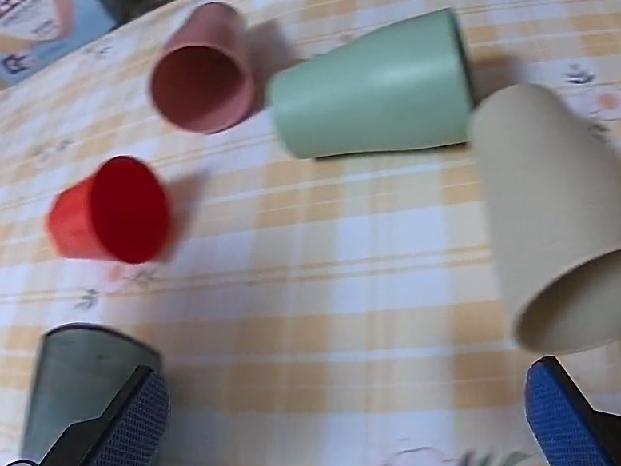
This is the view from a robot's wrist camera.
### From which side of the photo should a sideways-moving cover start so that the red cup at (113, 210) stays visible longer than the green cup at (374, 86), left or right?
right

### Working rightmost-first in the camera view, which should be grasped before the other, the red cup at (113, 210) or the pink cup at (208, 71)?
the pink cup

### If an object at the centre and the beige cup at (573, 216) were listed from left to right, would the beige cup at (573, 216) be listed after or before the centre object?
after

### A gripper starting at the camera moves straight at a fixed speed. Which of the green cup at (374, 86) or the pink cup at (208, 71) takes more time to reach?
the pink cup

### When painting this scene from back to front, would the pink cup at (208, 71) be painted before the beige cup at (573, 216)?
yes

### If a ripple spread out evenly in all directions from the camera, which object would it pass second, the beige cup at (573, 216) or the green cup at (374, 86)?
the green cup

